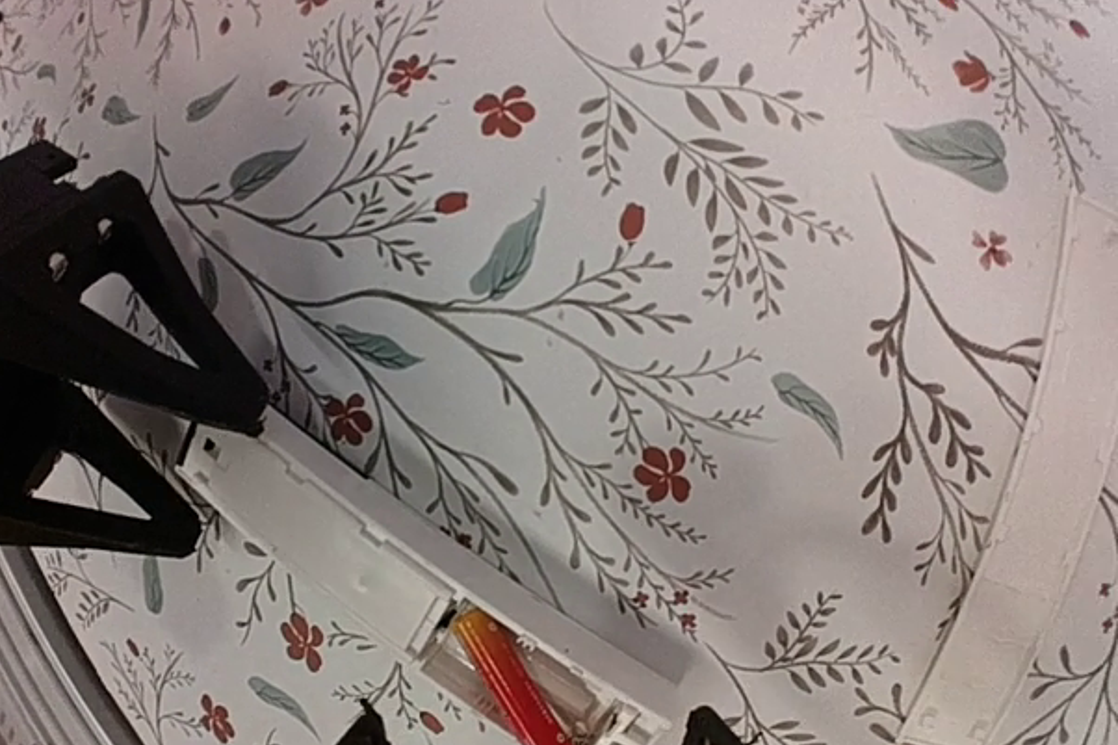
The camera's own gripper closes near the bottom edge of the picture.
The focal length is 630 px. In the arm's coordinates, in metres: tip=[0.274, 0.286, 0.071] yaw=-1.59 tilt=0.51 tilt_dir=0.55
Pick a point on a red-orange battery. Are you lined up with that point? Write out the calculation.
Red-orange battery: at (483, 638)
Going straight down, the gripper lands at: (599, 629)
Error right in the image ≈ -0.025 m
Error up in the image ≈ 0.001 m
Image right, in the arm's axes = (cos(yaw), sin(yaw)) = (cos(-1.59), sin(-1.59)) = (-0.019, -1.000)
Image up, in the arm's axes = (-sin(yaw), cos(yaw)) = (1.000, -0.019)
Move = error right · image right + error up · image up = -0.025 · (-0.019, -1.000) + 0.001 · (1.000, -0.019) = (0.001, 0.025) m
Target = tip + move = (0.274, 0.286) + (0.001, 0.025) = (0.275, 0.311) m
Length of the move = √(0.001² + 0.025²) = 0.025 m
Lined up (within 0.02 m)? 0.025 ≥ 0.02, so no
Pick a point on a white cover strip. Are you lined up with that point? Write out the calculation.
White cover strip: at (1066, 446)
Going straight down, the gripper lands at: (599, 629)
Error right in the image ≈ 0.121 m
Error up in the image ≈ 0.041 m
Image right, in the arm's axes = (cos(yaw), sin(yaw)) = (cos(-1.59), sin(-1.59)) = (-0.019, -1.000)
Image up, in the arm's axes = (-sin(yaw), cos(yaw)) = (1.000, -0.019)
Move = error right · image right + error up · image up = 0.121 · (-0.019, -1.000) + 0.041 · (1.000, -0.019) = (0.039, -0.122) m
Target = tip + move = (0.274, 0.286) + (0.039, -0.122) = (0.313, 0.164) m
Length of the move = √(0.039² + (-0.122)²) = 0.128 m
Lined up (within 0.02 m)? 0.128 ≥ 0.02, so no
